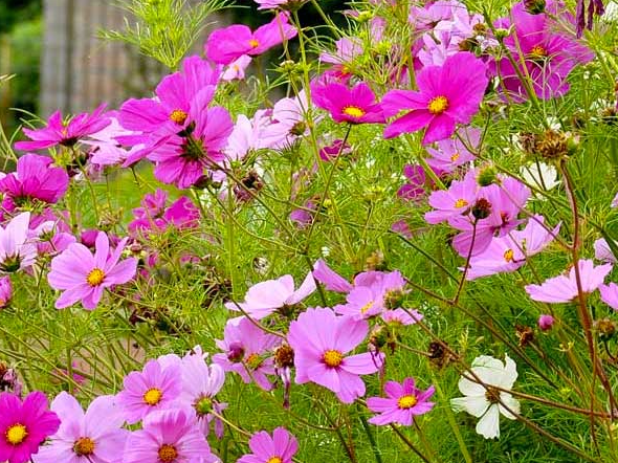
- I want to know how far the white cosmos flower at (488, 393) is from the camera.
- About 1461 millimetres
